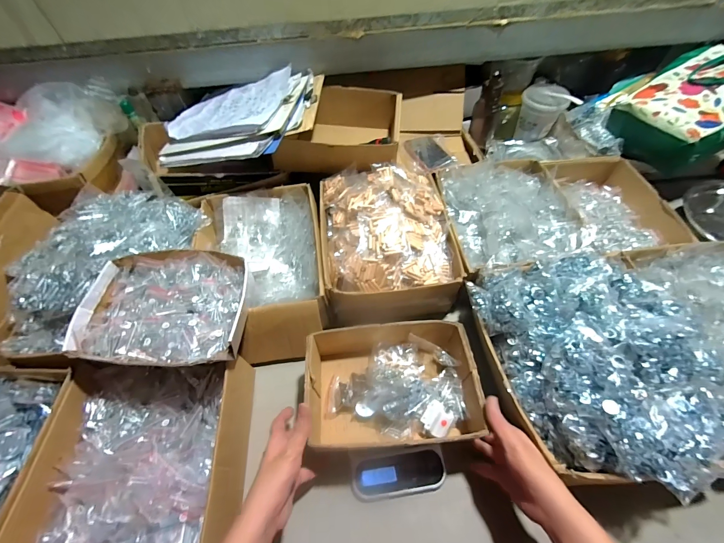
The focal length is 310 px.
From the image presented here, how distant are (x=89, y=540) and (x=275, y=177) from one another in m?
0.71

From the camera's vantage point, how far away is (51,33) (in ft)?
2.11

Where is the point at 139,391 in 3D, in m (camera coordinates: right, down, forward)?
(-0.364, 0.197, 0.509)

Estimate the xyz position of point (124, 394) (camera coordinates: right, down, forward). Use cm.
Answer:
(-38.4, 19.9, 50.3)

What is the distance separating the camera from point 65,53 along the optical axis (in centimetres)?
66.3

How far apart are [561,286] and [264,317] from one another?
0.48 m

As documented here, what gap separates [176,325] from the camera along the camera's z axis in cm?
47.3

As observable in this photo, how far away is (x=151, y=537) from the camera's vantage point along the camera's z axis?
0.41 m

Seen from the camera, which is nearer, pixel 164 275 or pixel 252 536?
pixel 252 536

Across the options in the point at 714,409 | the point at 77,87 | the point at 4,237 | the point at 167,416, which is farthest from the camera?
the point at 77,87

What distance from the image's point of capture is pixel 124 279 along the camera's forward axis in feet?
1.69

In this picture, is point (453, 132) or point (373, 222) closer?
point (373, 222)

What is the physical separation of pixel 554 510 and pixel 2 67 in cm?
125.8

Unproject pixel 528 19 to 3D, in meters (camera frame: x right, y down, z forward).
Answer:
(0.374, -0.565, 0.696)

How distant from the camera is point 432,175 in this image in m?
0.72

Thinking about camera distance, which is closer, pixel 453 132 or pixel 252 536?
pixel 252 536

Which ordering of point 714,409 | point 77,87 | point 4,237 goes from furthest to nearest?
point 77,87
point 4,237
point 714,409

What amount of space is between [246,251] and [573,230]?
659mm

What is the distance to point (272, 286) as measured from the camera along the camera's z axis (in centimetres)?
62.0

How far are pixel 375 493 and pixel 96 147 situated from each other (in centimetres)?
92.3

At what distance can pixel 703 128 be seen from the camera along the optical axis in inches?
26.25

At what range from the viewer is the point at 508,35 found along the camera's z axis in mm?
723

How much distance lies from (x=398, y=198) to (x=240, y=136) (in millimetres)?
351
